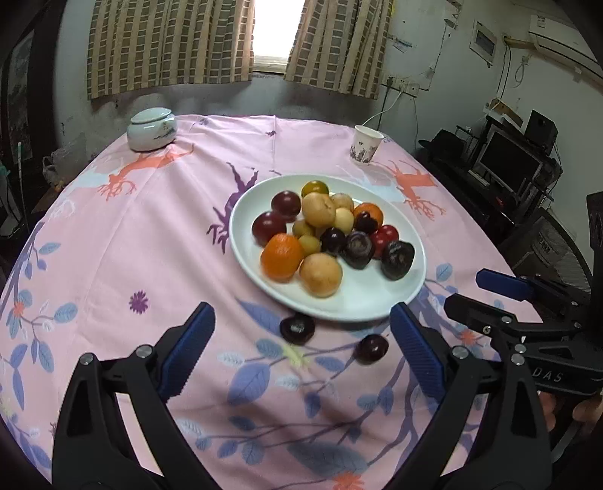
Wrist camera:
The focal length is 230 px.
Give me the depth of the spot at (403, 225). The spot at (403, 225) sits about 32.7 centimetres away.
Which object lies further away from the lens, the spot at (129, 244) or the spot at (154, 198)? The spot at (154, 198) is the more distant one.
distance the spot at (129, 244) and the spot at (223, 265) It's about 14.0 centimetres.
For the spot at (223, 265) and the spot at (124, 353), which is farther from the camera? The spot at (223, 265) sits farther back.
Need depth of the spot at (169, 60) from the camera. I'd estimate 66.7 centimetres.
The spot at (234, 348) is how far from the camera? It's 18.8 centimetres away.
